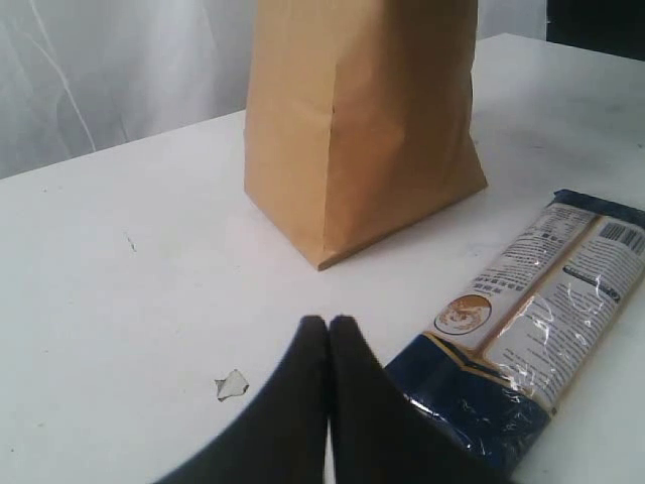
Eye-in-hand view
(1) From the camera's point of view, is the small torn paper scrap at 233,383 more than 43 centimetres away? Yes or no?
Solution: no
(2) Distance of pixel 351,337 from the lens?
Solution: about 10.3 centimetres
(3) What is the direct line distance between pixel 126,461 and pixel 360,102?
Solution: about 26.9 centimetres
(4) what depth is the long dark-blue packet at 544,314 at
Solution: about 32.0 centimetres
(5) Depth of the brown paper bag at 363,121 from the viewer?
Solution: about 35.6 centimetres
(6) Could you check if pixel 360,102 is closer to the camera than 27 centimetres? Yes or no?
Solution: no
